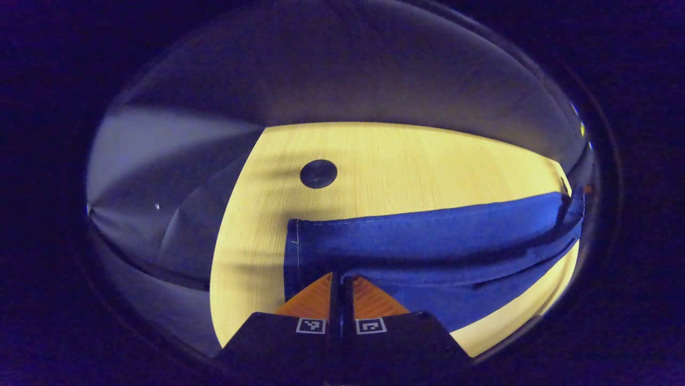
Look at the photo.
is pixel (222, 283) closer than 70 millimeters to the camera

Nope

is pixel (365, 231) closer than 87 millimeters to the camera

Nope

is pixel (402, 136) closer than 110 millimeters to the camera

Nope

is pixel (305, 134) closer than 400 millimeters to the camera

Yep

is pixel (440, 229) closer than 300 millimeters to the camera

Yep

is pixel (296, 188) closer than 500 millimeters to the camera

Yep

